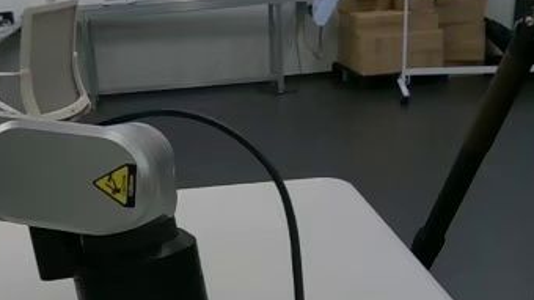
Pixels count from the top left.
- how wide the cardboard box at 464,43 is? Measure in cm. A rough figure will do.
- 28 centimetres.
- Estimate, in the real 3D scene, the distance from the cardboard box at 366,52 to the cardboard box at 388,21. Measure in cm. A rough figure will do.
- 27 centimetres.
